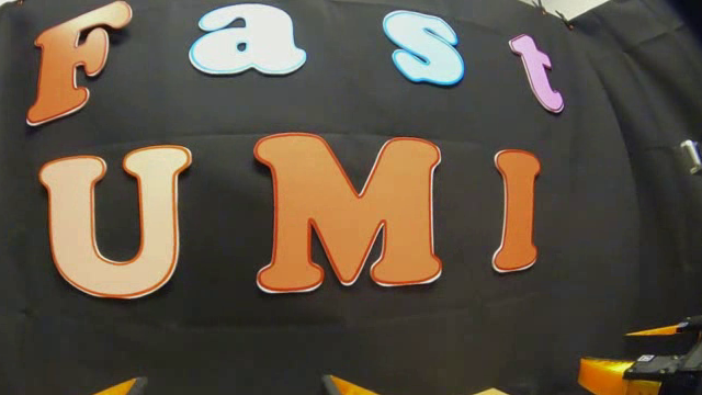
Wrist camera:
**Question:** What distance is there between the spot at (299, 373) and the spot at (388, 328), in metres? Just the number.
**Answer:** 0.196

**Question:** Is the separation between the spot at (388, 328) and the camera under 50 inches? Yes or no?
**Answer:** Yes

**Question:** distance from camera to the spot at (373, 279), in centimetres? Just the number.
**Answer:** 63.8

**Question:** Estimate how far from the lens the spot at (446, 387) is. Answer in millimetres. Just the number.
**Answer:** 663

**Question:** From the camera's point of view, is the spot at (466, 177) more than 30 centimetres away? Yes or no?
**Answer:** Yes

